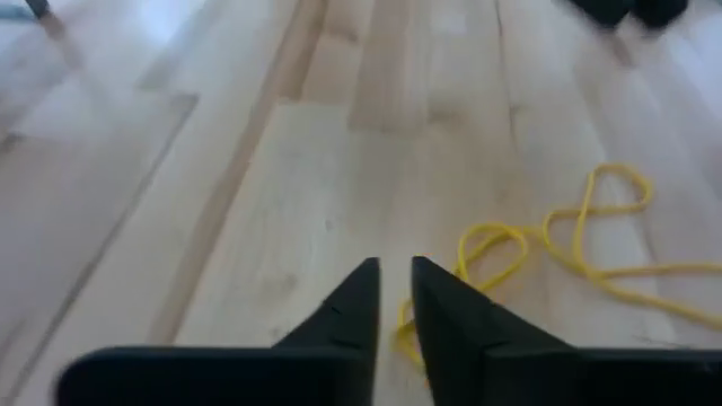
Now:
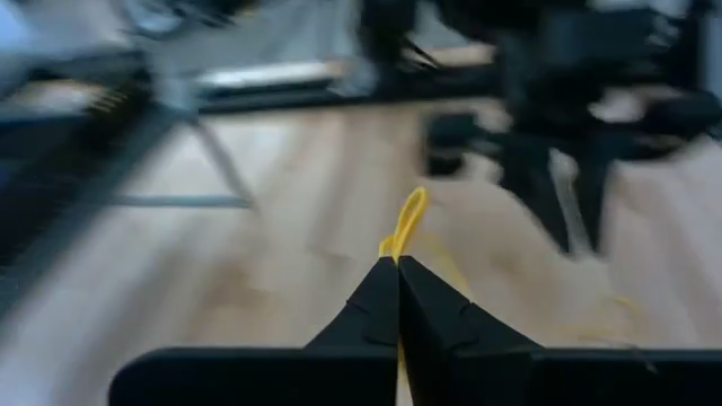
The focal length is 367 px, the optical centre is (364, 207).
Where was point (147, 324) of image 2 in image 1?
out of view
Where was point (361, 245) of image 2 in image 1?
[227, 80]
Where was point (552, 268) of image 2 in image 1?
[514, 122]
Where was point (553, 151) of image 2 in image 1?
out of view
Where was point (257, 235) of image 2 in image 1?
[52, 58]
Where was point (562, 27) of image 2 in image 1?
out of view
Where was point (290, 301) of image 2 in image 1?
[81, 149]
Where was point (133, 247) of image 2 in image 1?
out of view
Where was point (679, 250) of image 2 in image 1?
[682, 111]
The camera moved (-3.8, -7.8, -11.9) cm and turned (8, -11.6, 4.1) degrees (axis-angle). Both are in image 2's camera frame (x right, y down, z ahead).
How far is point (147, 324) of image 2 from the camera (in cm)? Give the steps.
In image 1: out of view, so can't triangulate
Depth: about 34.0 cm
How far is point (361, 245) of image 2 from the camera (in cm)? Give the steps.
In image 1: (227, 80)
Lens distortion: small
Without the rotation = (227, 80) rotated by (-8, 11.6, -4.1) degrees = (304, 147)
Shift in y = 147 - 245 = -98 px
Pixels from centre = 147 - 207 = -60 px
Depth = (focal length * move down - pixels from centre * move ahead) / shift = (367 * (-7.8) - (-60) * (-11.9)) / (-98) = (-2862.6 - 714) / (-98) = -3576.6 / (-98) = 36.5 cm
